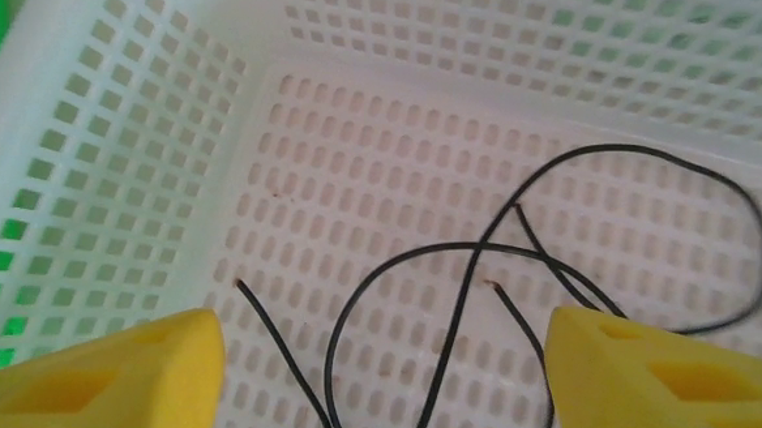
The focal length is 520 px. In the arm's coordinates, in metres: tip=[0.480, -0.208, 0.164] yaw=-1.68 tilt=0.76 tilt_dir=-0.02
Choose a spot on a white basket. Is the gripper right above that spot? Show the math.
White basket: at (291, 60)
Where the gripper would land: (412, 318)
Error right in the picture ≈ -0.056 m
Error up in the picture ≈ 0.122 m
Picture right, in the arm's axes = (cos(yaw), sin(yaw)) = (cos(-1.68), sin(-1.68)) = (-0.109, -0.994)
Picture up, in the arm's axes = (-sin(yaw), cos(yaw)) = (0.994, -0.109)
Move = error right · picture right + error up · picture up = -0.056 · (-0.109, -0.994) + 0.122 · (0.994, -0.109) = (0.127, 0.042) m
New position = tip + move = (0.480, -0.208) + (0.127, 0.042) = (0.607, -0.166) m
Distance to move = √(0.127² + 0.042²) = 0.134 m
Lined up (within 0.02 m)? 0.134 ≥ 0.02, so no
